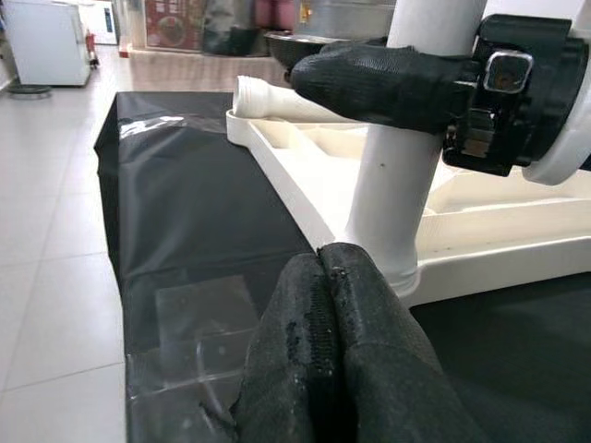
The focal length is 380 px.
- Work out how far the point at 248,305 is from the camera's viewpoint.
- The point at 248,305 appears at a camera distance of 20.7 cm.
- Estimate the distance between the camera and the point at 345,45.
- The estimated depth of the point at 345,45 from the camera is 12.6 cm.
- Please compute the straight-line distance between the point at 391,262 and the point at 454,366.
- From the point at 391,262 to the point at 454,366 it is 6.3 cm.
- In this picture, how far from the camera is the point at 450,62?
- The point at 450,62 is at a depth of 12.0 cm.
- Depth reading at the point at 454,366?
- The point at 454,366 has a depth from the camera of 18.3 cm.
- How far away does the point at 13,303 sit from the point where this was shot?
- The point at 13,303 appears at a camera distance of 90.4 cm.
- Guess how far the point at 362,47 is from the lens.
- Looking through the camera, the point at 362,47 is about 12.4 cm away.
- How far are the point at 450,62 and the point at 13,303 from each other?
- Straight-line distance, the point at 450,62 to the point at 13,303: 111.0 cm.
